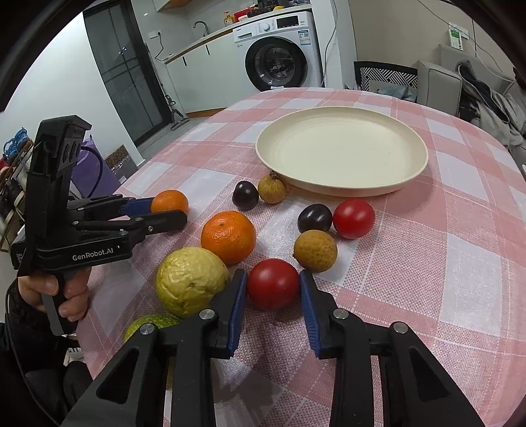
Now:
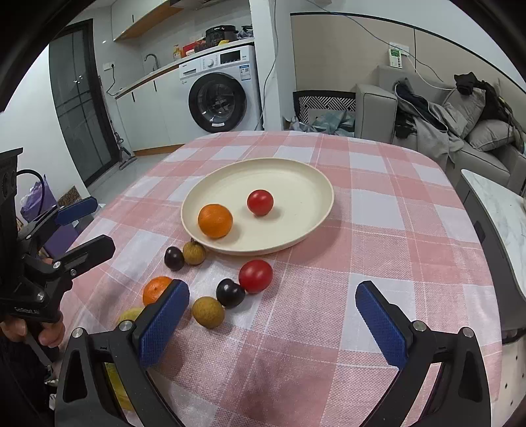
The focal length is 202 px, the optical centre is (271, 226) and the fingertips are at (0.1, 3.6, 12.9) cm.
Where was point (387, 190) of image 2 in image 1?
[468, 160]
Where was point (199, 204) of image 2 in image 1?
[276, 141]
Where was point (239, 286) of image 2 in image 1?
[335, 228]
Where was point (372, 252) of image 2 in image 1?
[465, 216]
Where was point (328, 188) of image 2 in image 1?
[420, 142]
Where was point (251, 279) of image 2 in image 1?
[350, 220]
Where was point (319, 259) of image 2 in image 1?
[416, 213]
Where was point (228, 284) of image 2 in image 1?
[324, 217]
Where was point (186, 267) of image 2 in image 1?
[260, 206]
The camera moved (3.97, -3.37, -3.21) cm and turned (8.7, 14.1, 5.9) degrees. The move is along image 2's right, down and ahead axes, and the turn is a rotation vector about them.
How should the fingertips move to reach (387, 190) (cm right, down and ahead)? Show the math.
Match in image 1: (468, 160)
Lens distortion: too large to triangulate
Estimated depth ≈ 28.6 cm
Right of the camera ≈ 18.9 cm
Down from the camera ≈ -6.0 cm
Offset = (right, down, depth) - fingertips = (18.9, -6.0, 28.6) - (0.1, 3.6, 12.9) = (18.8, -9.6, 15.7) cm
Between the fingers? no
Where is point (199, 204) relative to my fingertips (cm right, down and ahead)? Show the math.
Match in image 1: (276, 141)
Lens distortion: too large to triangulate
Estimated depth ≈ 27.2 cm
Right of the camera ≈ -10.3 cm
Down from the camera ≈ -3.2 cm
Offset = (right, down, depth) - fingertips = (-10.3, -3.2, 27.2) - (0.1, 3.6, 12.9) = (-10.4, -6.8, 14.3) cm
Between the fingers? no
